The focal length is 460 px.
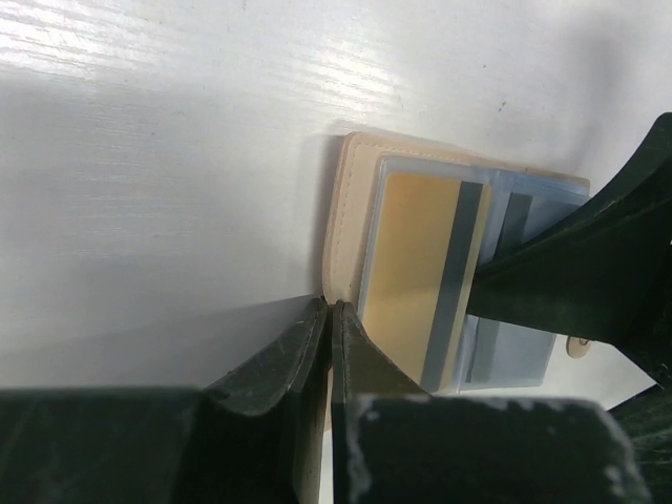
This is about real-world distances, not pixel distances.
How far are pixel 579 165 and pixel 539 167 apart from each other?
3.6 cm

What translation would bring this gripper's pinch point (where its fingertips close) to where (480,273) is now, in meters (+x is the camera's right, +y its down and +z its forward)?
(0.059, -0.010, 0.032)

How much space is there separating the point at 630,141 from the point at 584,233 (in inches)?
4.30

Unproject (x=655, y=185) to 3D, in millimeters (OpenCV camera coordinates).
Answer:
(126, -26, 174)

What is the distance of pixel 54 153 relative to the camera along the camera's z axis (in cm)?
10.1

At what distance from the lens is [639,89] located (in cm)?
24.0

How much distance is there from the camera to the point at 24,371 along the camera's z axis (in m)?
0.108

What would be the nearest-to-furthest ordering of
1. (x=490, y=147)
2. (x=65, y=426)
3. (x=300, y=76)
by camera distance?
(x=65, y=426)
(x=300, y=76)
(x=490, y=147)

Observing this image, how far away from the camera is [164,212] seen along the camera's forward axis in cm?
11.7

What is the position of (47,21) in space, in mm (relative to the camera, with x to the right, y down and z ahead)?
(-59, -47, 95)

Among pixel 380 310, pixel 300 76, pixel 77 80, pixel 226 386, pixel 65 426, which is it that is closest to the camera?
pixel 65 426

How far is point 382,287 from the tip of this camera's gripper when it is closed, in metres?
0.020

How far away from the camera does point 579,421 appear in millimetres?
32

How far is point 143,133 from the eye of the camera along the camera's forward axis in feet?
0.361

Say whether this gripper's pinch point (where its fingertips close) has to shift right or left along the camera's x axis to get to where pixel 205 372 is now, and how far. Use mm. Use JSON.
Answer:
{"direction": "left", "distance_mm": 38}

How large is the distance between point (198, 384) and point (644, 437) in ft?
0.370

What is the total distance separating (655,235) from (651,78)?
119 mm

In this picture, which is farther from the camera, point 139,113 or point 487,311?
point 487,311

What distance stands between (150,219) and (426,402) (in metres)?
0.100

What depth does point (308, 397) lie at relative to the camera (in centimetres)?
8.9

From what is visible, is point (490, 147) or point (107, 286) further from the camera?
point (490, 147)

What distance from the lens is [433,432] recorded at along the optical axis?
1.25 inches

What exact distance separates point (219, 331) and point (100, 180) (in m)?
0.053

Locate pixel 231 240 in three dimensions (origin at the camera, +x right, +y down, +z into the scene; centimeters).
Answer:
(-2.9, -0.3, 13.0)

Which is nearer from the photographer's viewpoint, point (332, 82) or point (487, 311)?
point (332, 82)

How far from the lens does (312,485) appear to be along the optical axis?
0.311 feet

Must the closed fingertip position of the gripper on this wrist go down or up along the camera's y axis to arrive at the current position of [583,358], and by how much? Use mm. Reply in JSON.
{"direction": "down", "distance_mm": 49}
